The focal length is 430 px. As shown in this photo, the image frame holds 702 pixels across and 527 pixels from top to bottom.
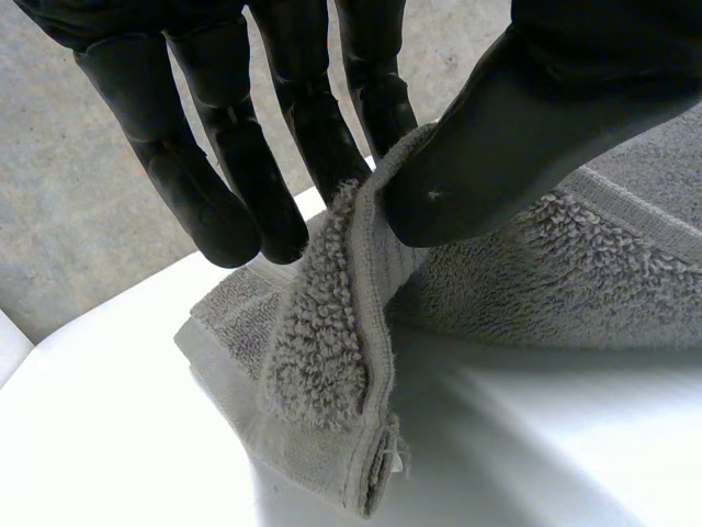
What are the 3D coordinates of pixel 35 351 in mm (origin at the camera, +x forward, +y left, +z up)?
(562, 417, -112)

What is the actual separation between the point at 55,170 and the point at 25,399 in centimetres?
30.8

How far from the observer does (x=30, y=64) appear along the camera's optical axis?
0.535 meters

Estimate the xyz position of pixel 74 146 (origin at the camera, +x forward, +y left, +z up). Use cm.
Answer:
(57.1, 37.2, 16.2)

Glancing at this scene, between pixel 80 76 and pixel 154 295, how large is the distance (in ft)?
0.990

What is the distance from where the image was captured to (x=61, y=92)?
0.552 meters

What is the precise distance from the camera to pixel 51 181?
57.3cm

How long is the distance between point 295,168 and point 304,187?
0.032 m

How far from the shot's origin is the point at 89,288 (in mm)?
622

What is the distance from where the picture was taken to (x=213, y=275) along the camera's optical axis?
51.9 centimetres

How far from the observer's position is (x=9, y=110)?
540 millimetres

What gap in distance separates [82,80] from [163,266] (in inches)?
10.53

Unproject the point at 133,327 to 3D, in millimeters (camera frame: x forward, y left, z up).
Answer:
(472, 241, -67)

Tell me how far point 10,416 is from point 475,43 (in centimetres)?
81.4

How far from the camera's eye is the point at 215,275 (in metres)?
0.514

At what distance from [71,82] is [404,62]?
47.9 cm

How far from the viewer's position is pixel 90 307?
24.74 inches

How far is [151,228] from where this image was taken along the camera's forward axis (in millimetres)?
630
